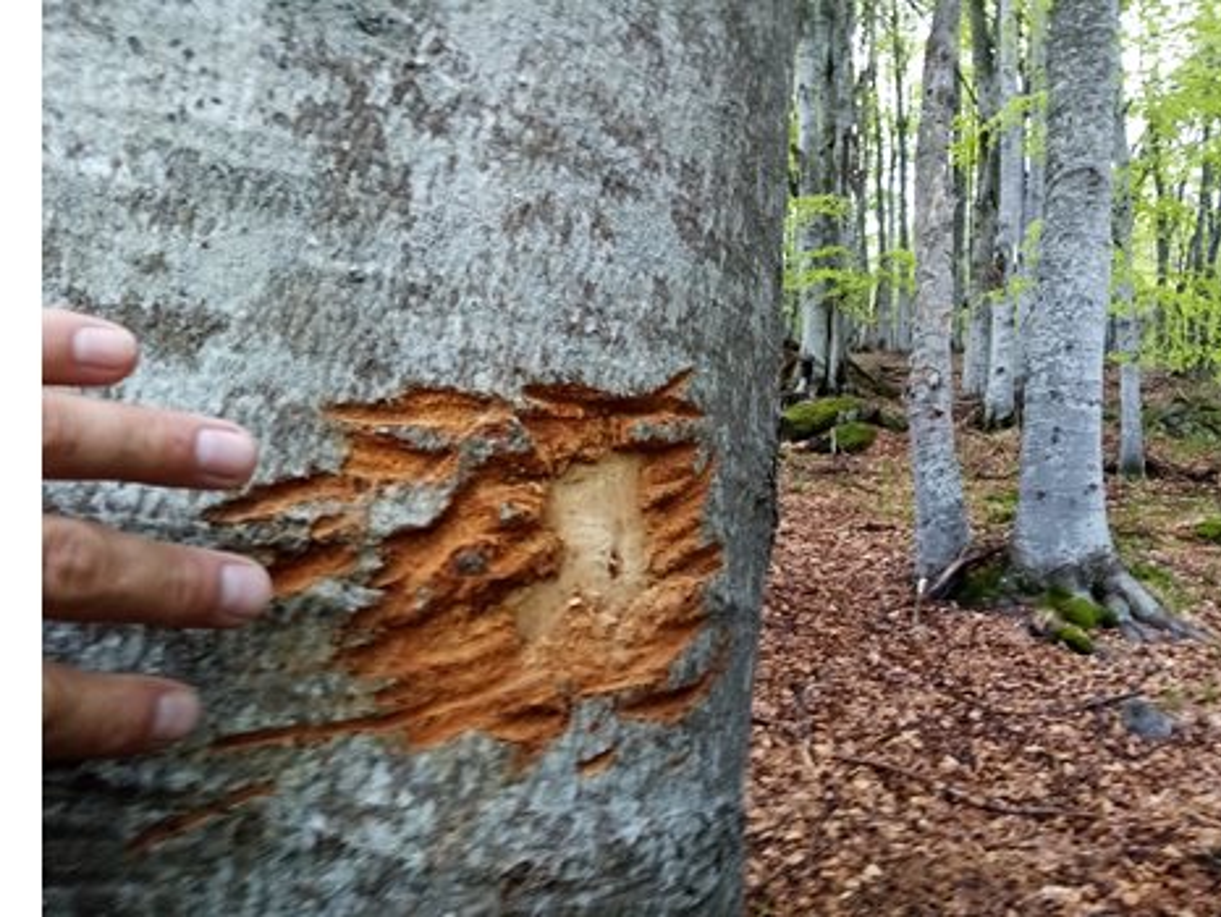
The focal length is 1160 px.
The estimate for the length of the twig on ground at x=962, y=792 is 0.50 m.
